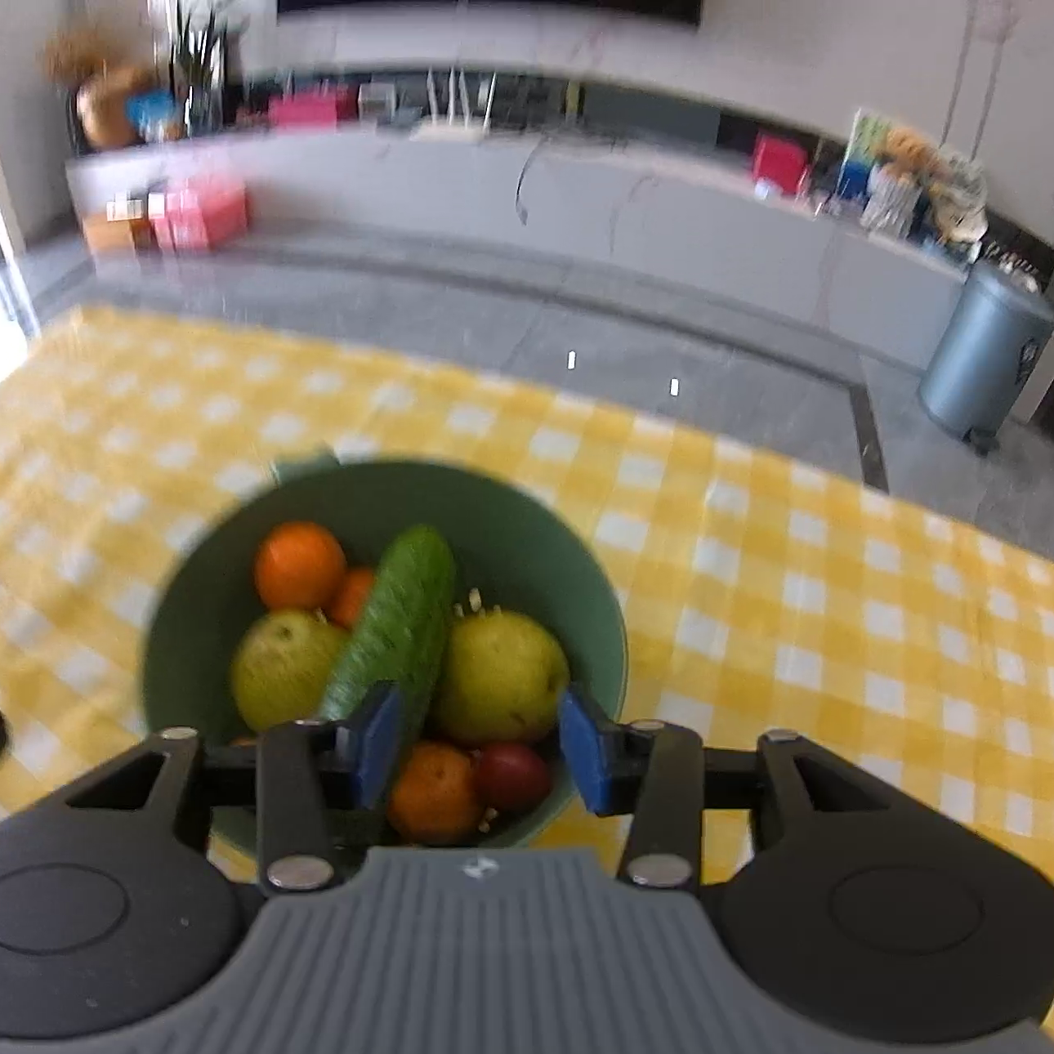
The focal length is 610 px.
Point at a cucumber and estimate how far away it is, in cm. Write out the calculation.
Pixel: (401, 631)
Edges: (359, 617), (446, 648)
Apparent size = √((446 − 359)² + (648 − 617)²) = 92 px
Actual size ≈ 3.7 cm
Distance from the camera = focal length × actual size ÷ apparent size = 610 × 3.7 ÷ 92 = 24.5 cm
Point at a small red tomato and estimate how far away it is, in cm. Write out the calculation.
Pixel: (513, 775)
Edges: (475, 784), (550, 773)
Apparent size = √((550 − 475)² + (784 − 773)²) = 76 px
Actual size ≈ 3.0 cm
Distance from the camera = focal length × actual size ÷ apparent size = 610 × 3.0 ÷ 76 = 24.1 cm
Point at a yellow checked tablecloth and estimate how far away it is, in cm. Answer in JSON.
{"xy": [859, 622], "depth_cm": 32.9}
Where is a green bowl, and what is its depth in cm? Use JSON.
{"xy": [180, 603], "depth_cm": 24.6}
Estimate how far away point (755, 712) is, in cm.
29.4
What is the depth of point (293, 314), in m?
1.316
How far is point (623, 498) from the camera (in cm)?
38.8
